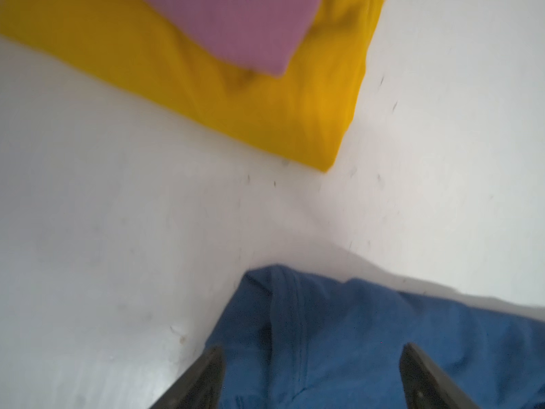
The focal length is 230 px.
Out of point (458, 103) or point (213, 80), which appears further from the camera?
point (458, 103)

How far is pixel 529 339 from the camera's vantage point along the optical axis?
151 millimetres

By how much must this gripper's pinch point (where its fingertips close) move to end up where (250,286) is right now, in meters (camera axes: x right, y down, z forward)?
(-0.020, -0.013, 0.030)

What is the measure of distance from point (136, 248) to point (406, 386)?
0.129 m

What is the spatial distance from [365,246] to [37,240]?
16.6cm

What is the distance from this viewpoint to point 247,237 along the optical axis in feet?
0.418

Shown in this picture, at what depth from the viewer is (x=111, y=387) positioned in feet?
0.374

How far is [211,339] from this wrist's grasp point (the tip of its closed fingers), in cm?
4.6

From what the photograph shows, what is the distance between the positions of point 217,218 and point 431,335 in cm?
14.6

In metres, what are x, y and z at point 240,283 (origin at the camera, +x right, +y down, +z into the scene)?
(-0.016, 0.040, 0.123)

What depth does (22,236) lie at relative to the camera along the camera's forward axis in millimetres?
111

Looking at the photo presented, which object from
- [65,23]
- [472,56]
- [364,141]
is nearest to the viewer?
[65,23]

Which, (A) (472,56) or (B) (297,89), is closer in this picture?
(B) (297,89)

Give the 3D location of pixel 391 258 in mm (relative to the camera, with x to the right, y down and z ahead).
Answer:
(79, 33, 143)

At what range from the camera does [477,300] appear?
155mm

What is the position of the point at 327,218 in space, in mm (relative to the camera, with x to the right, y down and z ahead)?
(34, 9, 136)

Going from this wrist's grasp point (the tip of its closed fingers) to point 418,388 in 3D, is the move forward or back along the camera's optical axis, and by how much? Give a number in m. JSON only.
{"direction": "back", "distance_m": 0.023}

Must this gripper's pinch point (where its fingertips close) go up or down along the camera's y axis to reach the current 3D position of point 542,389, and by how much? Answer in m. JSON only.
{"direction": "down", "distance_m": 0.080}

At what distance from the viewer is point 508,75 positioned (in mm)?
170

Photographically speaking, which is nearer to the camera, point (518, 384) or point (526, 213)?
point (518, 384)

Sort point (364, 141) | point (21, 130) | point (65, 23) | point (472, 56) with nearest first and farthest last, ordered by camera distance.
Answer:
point (65, 23) → point (21, 130) → point (364, 141) → point (472, 56)

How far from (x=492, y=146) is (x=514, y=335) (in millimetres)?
135

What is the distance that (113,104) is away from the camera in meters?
0.118

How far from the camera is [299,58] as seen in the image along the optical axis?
0.332 feet

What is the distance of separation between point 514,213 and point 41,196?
300 mm

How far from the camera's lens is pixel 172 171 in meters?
0.122

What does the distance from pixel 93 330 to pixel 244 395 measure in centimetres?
7.8
